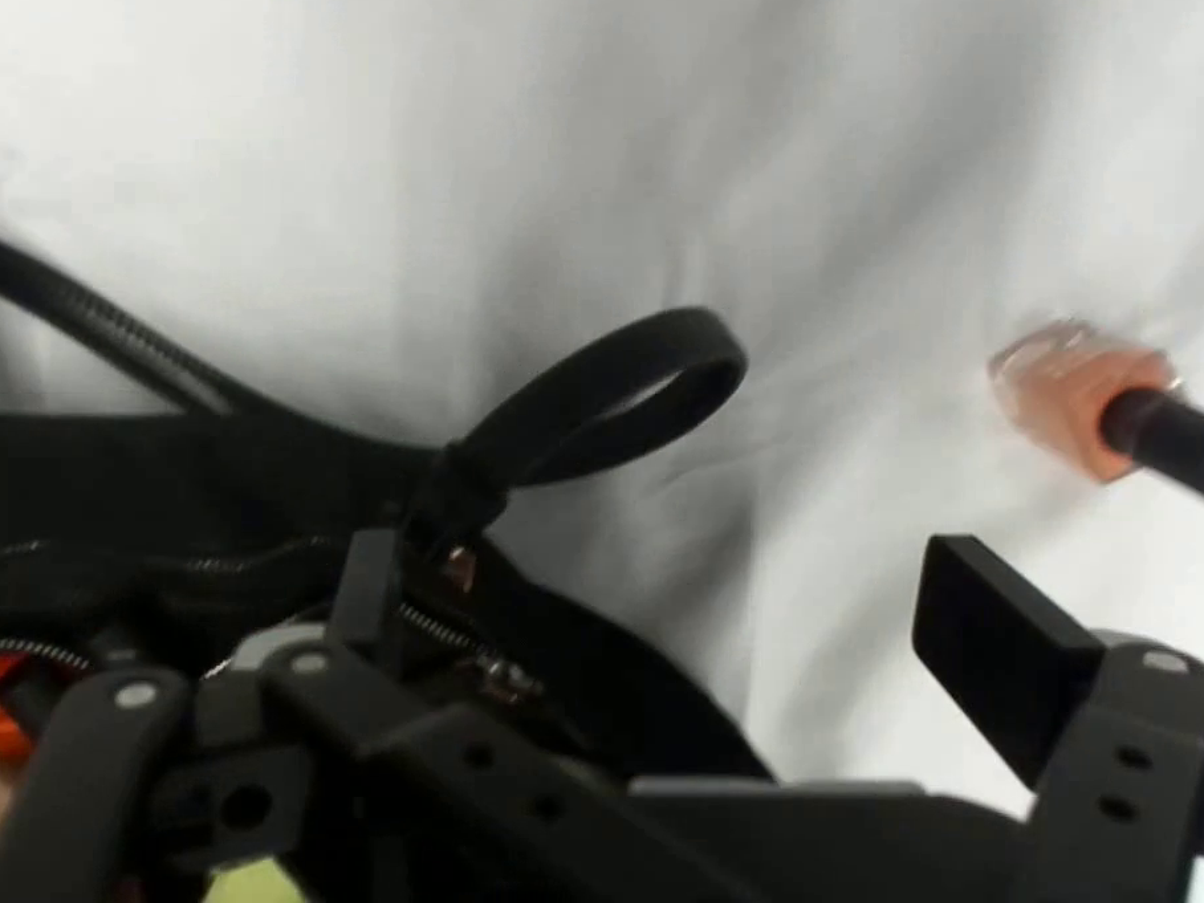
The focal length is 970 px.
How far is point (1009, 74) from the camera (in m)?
0.258
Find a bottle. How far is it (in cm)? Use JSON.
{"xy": [1085, 387], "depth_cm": 24.7}
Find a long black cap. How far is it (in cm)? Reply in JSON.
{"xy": [1184, 443], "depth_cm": 21.9}
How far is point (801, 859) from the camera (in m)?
0.087
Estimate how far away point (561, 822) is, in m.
0.083
